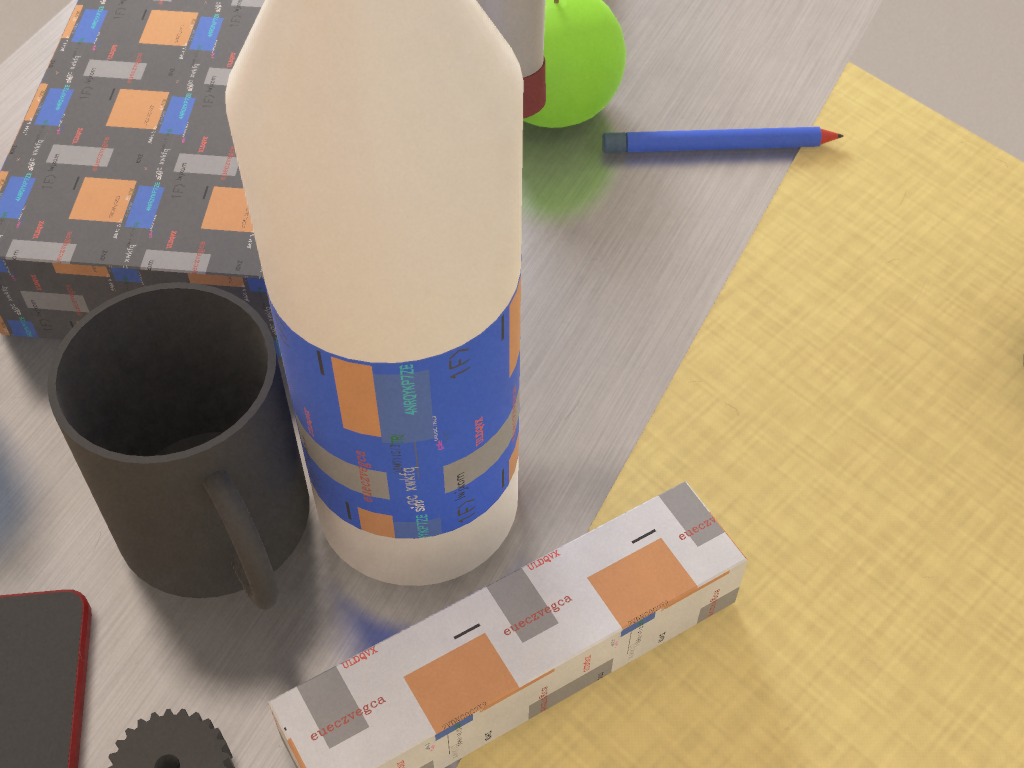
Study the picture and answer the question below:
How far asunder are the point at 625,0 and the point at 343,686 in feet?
1.528

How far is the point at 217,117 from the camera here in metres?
0.636

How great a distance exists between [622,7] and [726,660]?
1.352 feet

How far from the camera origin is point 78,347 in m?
0.504

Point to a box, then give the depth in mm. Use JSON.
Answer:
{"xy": [517, 643], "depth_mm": 497}

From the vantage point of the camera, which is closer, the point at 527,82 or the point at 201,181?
the point at 527,82

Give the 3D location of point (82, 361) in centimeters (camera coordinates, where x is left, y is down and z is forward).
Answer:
(16.6, -0.9, 51.0)

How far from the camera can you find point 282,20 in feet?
1.163

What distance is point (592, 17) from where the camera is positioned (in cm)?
66.9

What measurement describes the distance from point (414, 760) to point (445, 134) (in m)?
0.239

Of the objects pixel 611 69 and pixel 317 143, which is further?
pixel 611 69

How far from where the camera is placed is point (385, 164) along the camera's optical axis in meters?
0.362

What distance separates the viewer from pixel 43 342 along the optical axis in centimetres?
62.8

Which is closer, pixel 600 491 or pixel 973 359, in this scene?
pixel 600 491

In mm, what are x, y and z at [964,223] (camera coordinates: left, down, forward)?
(-231, -82, 676)

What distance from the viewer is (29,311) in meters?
0.613

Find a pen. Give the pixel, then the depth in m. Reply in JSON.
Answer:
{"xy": [716, 139], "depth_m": 0.698}

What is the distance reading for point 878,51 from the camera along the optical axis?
2.183m

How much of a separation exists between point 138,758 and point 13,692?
62 millimetres
